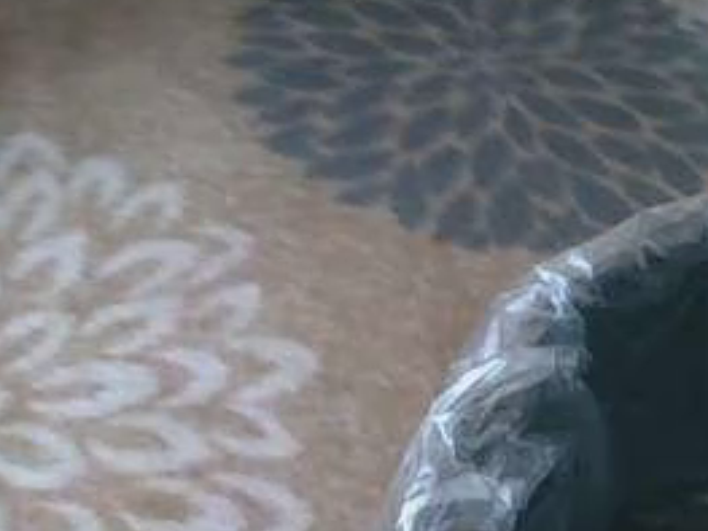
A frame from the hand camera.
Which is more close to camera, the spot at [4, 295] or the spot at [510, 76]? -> the spot at [4, 295]
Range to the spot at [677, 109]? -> 77.8 cm
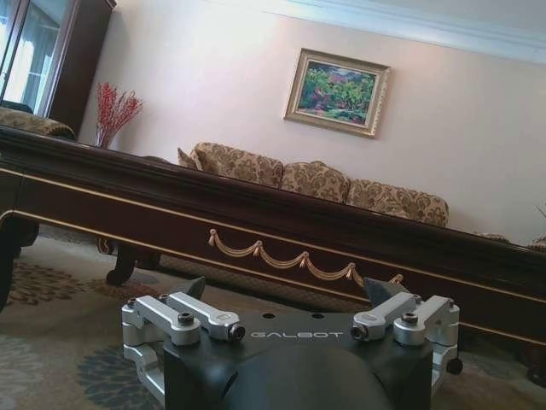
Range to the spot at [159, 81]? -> 302.0 cm
